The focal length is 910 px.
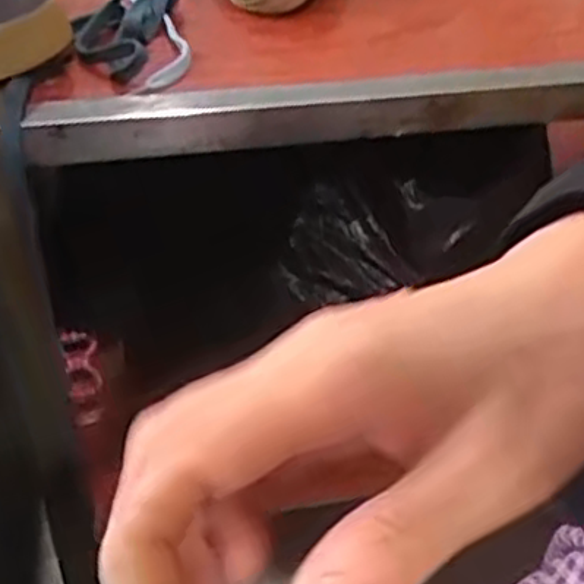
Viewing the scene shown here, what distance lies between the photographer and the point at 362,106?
0.49m

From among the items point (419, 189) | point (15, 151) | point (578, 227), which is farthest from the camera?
point (419, 189)

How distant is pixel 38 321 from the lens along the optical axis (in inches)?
21.34

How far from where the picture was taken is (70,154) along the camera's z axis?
469mm

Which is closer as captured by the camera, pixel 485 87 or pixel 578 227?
pixel 578 227

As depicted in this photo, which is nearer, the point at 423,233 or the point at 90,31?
the point at 90,31

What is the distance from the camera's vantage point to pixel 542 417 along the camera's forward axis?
189 mm

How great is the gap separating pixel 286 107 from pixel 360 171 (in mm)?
160

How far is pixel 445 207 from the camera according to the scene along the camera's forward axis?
2.091 ft

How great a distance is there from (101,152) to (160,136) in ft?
0.10

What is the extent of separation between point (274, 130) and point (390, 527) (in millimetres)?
334

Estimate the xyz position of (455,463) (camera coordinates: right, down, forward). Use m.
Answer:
(0.034, 0.035, 0.186)

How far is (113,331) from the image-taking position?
79.1cm

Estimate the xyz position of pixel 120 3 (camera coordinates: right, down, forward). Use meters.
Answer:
(-0.105, -0.178, 0.556)

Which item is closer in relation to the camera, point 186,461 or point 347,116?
point 186,461

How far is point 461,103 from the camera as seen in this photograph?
50.0cm

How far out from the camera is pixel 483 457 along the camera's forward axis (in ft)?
0.61

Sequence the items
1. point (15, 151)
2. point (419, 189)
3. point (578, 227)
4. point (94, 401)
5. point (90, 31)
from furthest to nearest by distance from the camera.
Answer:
point (94, 401) > point (419, 189) > point (90, 31) > point (15, 151) > point (578, 227)

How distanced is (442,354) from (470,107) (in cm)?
34.3

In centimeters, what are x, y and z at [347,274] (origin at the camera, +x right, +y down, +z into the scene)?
(4.1, -1.3, 66.1)

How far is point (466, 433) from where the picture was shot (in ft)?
0.62

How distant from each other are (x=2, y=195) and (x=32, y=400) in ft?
0.49
